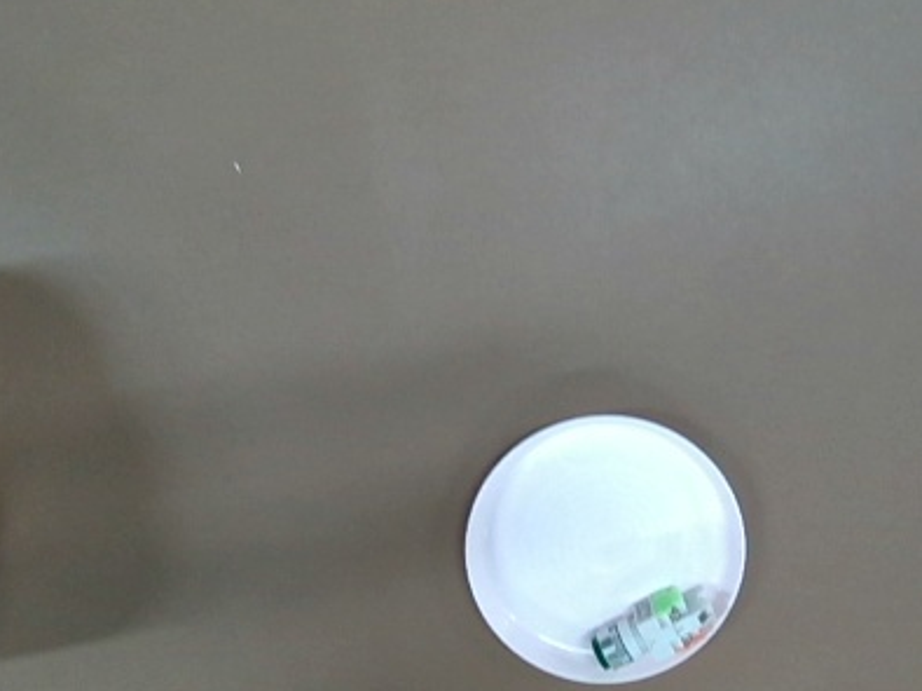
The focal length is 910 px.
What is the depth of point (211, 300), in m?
0.58
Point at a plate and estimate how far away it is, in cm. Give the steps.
Pixel: (604, 511)
Edge pixels: (466, 549), (745, 549)
Apparent span = 745 - 466 = 279 px
Actual span ≈ 18.5 cm
Depth = focal length · actual span / apparent span = 910 · 18.5 / 279 = 60.3 cm
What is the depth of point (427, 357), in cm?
58.8
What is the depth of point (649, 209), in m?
0.57
